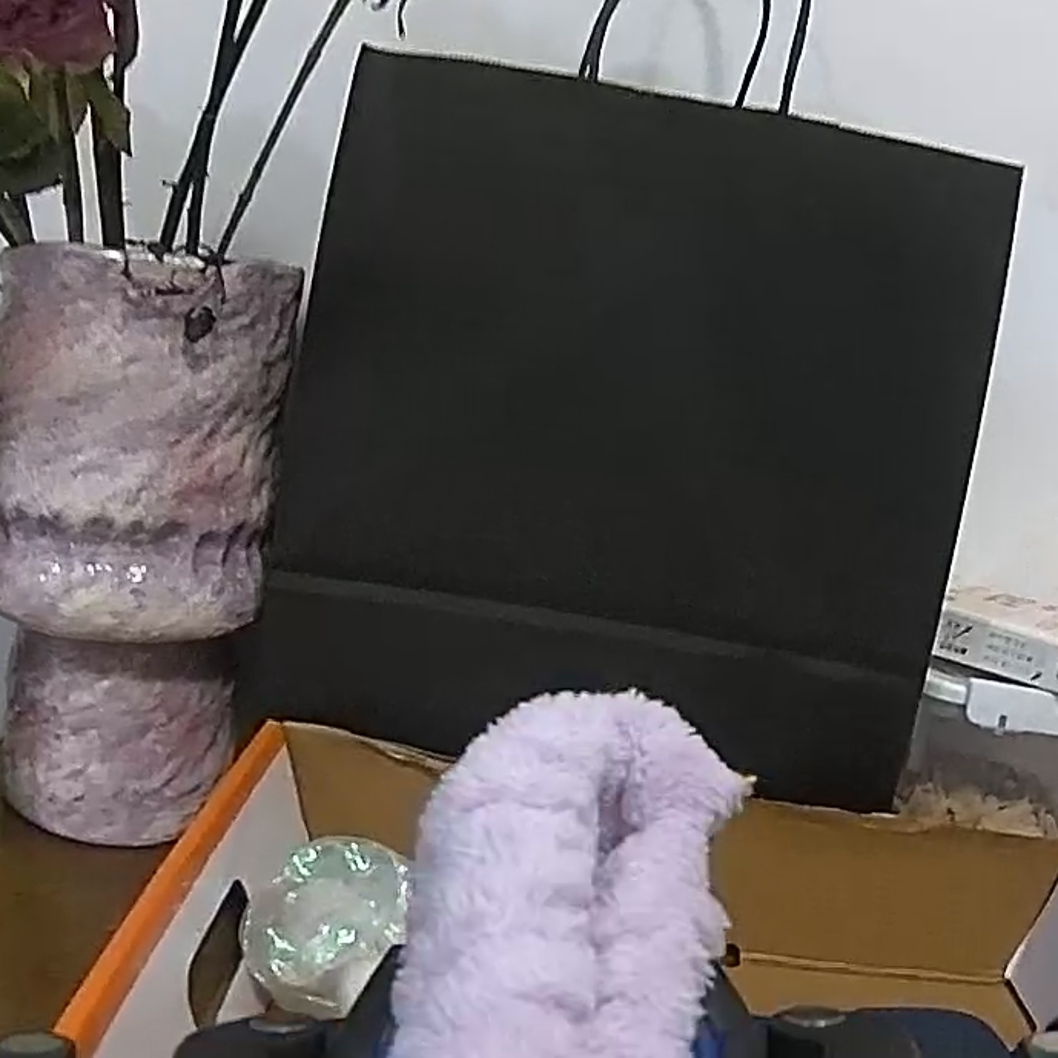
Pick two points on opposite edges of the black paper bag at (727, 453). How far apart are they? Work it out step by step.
Real span: about 24.9 cm
Opposite edges: (295, 376), (963, 495)
Span in the image = sqrt((963 - 295)^2 + (495 - 376)^2) = 679 px
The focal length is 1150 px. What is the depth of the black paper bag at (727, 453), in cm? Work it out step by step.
Depth = focal length * real span / span in the image = 1150 * 24.9 / 679 = 42.2 cm
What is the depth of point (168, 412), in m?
0.390
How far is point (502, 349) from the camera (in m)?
0.398
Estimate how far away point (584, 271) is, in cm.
39.0
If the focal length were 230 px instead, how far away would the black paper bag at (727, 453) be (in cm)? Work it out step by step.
Depth = focal length * real span / span in the image = 230 * 24.9 / 679 = 8.4 cm
